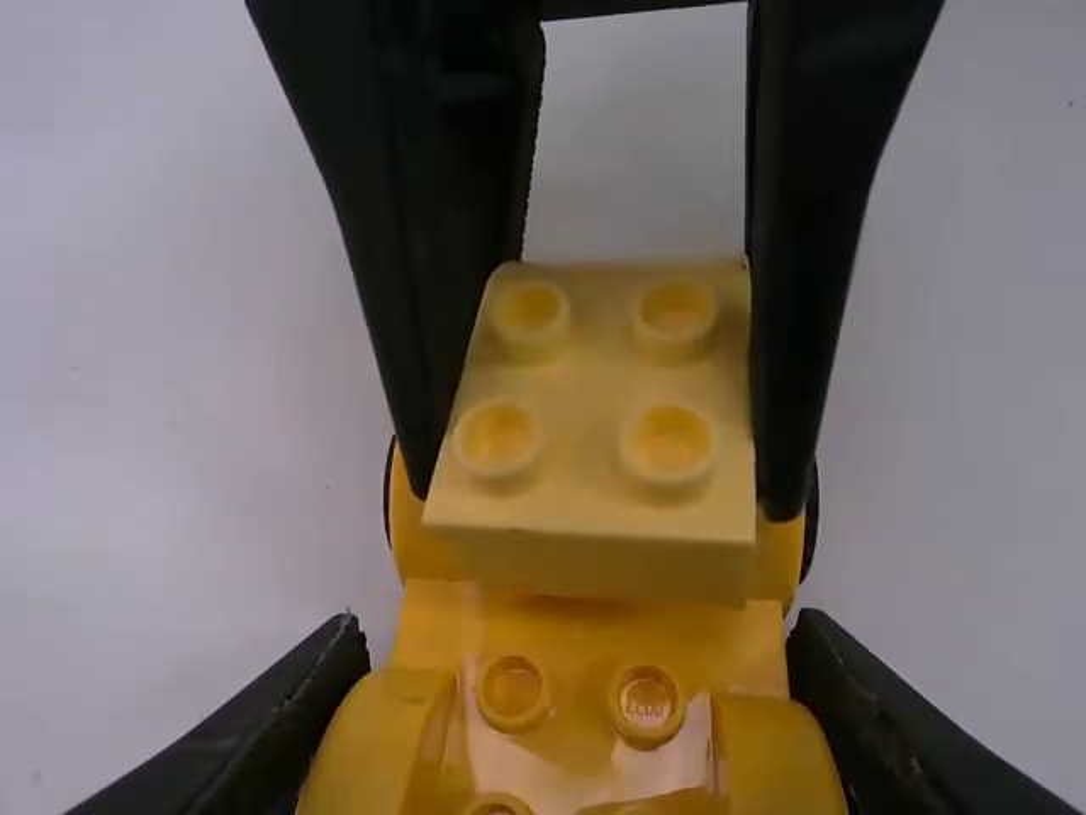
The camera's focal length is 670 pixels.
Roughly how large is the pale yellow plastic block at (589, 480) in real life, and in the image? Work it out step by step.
Real size ≈ 4.2 cm
Edge pixels: (589, 267), (589, 596)
Size in the image = 596 − 267 = 329 px
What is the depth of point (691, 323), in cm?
8.2
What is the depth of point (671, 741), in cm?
7.8
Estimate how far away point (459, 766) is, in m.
0.078
